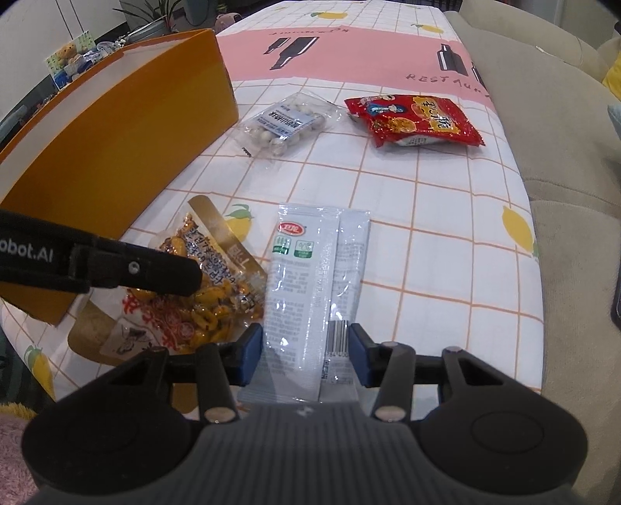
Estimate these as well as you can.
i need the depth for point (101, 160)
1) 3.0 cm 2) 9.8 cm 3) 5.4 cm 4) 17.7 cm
4) 17.7 cm
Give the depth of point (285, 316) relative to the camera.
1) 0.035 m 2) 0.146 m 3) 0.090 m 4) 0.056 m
2) 0.146 m
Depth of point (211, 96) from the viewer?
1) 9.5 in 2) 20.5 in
1) 9.5 in
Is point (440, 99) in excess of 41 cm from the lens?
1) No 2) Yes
1) No
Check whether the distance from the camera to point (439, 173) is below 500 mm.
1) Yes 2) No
1) Yes
